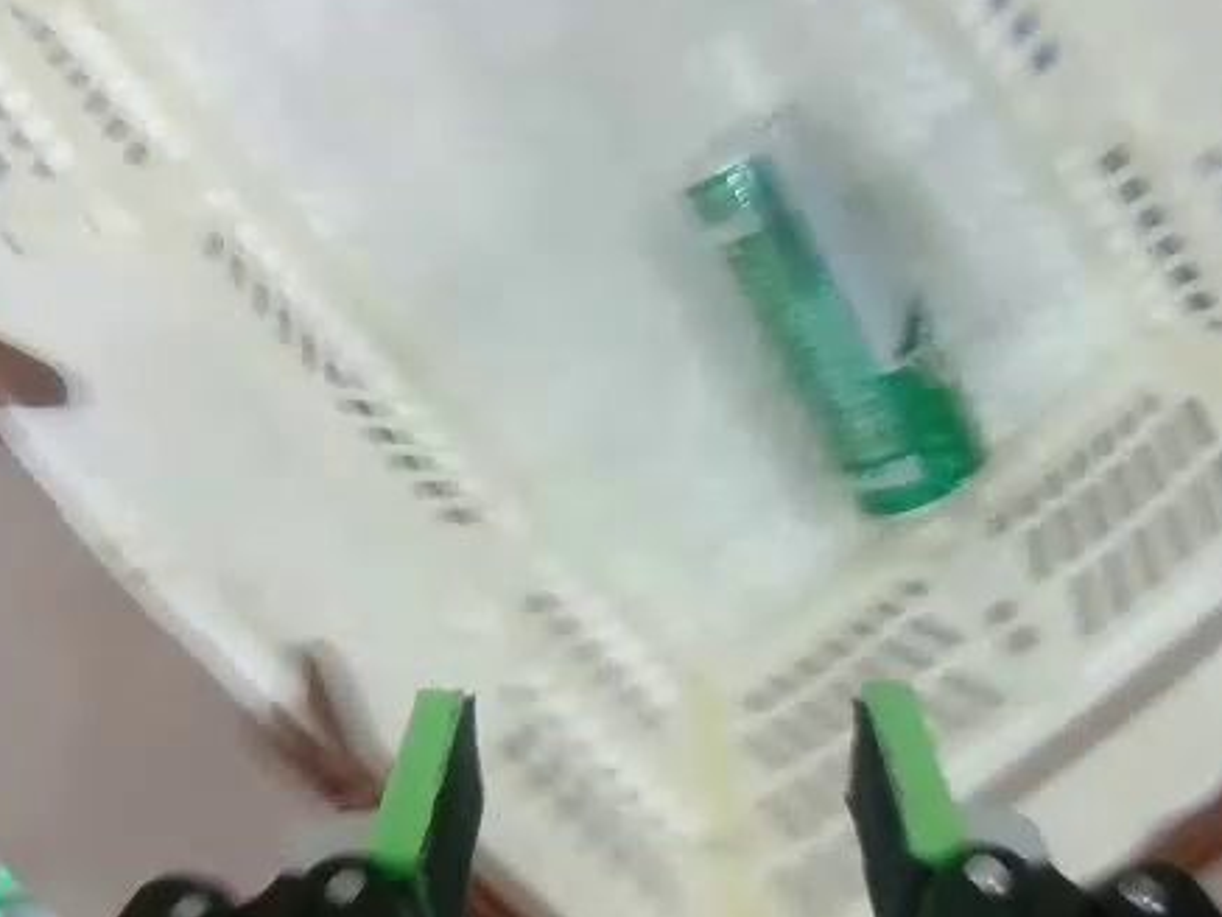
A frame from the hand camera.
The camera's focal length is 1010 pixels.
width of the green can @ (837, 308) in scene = 4.7 centimetres.
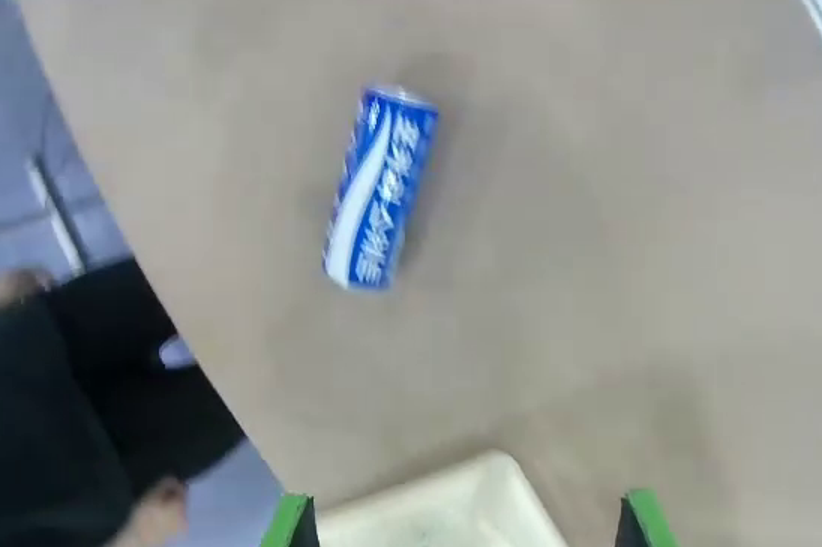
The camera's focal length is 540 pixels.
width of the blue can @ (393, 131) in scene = 5.0 centimetres.
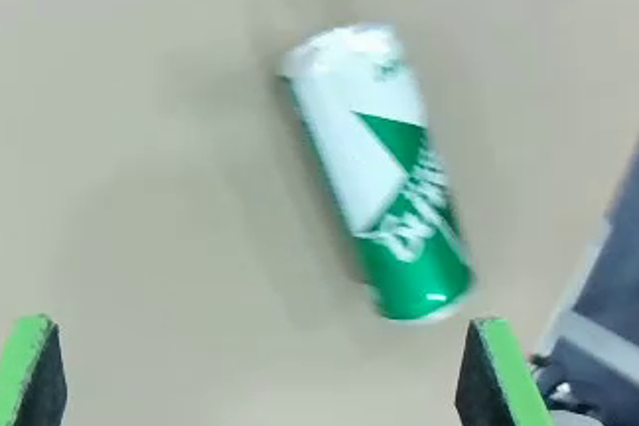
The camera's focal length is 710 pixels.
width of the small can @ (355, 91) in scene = 4.8 centimetres.
